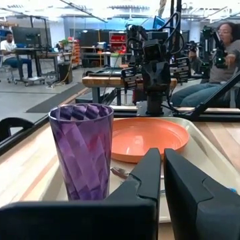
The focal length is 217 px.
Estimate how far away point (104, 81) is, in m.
1.737
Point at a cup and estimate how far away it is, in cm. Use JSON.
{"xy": [82, 158], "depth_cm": 28.5}
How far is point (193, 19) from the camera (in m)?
4.741
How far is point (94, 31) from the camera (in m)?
5.151
